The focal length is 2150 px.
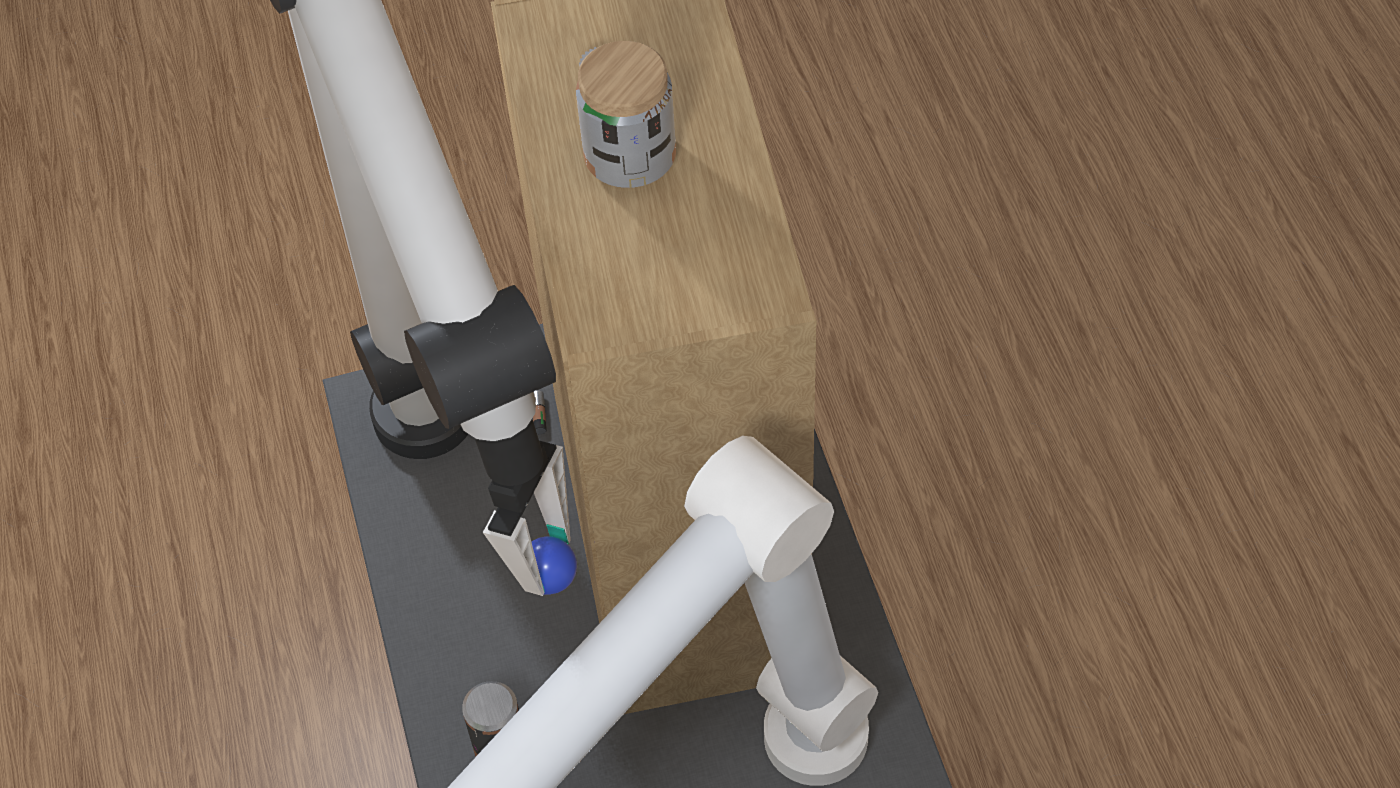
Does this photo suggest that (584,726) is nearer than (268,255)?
Yes

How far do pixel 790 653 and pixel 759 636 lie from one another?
214mm

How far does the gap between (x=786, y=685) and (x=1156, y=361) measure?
164.5 centimetres

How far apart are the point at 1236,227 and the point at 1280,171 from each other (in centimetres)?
15.0

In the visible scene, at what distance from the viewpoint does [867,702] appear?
2075 millimetres

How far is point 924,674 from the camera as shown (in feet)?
10.437

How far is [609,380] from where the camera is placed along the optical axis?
1701mm

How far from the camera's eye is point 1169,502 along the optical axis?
3.330 m

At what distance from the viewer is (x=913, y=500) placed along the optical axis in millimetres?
3347

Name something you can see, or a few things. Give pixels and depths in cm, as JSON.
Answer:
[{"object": "ball", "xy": [554, 563], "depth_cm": 195.7}, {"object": "jar", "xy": [626, 114], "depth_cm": 169.3}]

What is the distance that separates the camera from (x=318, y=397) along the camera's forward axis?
349.2cm

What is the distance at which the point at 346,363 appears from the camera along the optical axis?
3.528 meters

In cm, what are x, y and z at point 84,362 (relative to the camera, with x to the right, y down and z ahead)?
(-101.6, -5.2, 354.6)

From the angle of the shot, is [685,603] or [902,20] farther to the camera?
[902,20]

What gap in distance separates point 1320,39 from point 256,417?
1983mm

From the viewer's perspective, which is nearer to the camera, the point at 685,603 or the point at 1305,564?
the point at 685,603

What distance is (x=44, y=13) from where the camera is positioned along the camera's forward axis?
3.990 m

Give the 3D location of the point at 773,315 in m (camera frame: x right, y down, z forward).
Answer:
(0.058, -0.062, 1.694)
